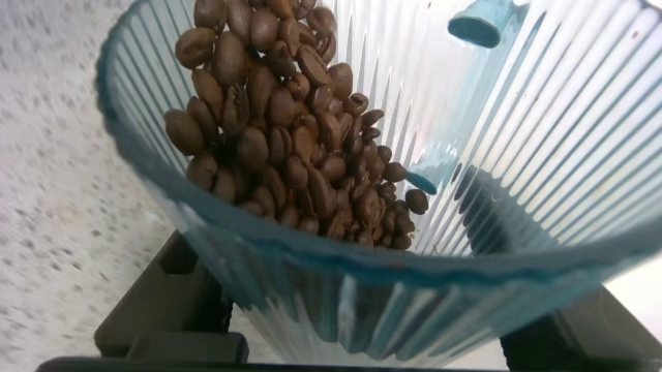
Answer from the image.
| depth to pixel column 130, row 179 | 17.6 cm |
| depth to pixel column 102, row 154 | 16.8 cm |
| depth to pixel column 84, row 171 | 16.1 cm |
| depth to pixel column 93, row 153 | 16.6 cm |
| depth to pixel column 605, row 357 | 6.4 cm |
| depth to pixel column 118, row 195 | 16.9 cm |
